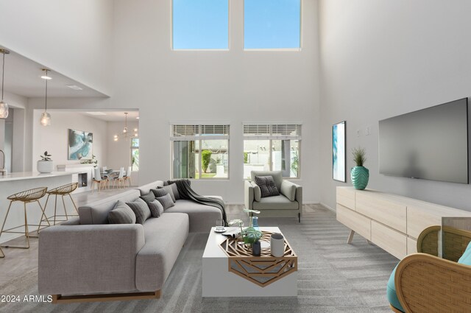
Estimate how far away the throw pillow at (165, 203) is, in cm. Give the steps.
Opposite edges: (157, 197), (164, 210)
Real span ≈ 24.6 cm
Apparent span = √((164 - 157)² + (210 - 197)²) = 15 px
Focal length ≈ 250 px
Depth = focal length · real span / apparent span = 250 · 24.6 / 15 = 410.0 cm
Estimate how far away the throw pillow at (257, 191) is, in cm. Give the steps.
Opposite edges: (256, 184), (257, 201)
Real span ≈ 34.5 cm
Apparent span = √((257 - 256)² + (201 - 184)²) = 17 px
Depth = focal length · real span / apparent span = 250 · 34.5 / 17 = 507.4 cm
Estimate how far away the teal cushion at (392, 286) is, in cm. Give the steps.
Opposite edges: (396, 264), (404, 312)
Real span ≈ 31.9 cm
Apparent span = √((404 - 396)² + (312 - 264)²) = 49 px
Depth = focal length · real span / apparent span = 250 · 31.9 / 49 = 162.8 cm
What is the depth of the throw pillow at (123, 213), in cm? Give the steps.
Opposite edges: (107, 217), (135, 217)
Real span ≈ 28.5 cm
Apparent span = 135 - 107 = 28 px
Depth = focal length · real span / apparent span = 250 · 28.5 / 28 = 254.5 cm
